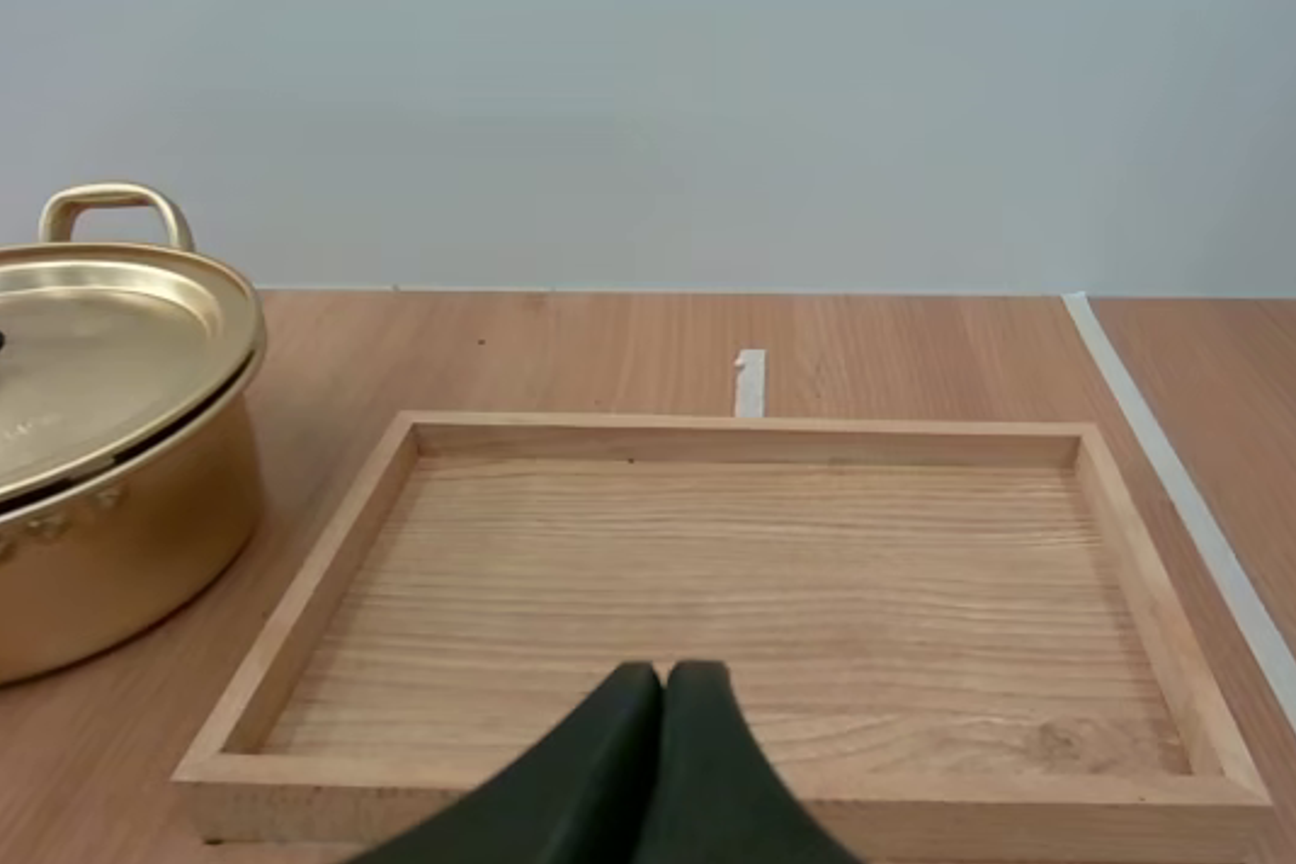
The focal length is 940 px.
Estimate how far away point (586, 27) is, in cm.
40.8
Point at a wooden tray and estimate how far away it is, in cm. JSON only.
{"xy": [722, 581], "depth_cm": 29.9}
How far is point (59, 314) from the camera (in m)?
0.310
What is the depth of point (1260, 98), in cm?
42.3
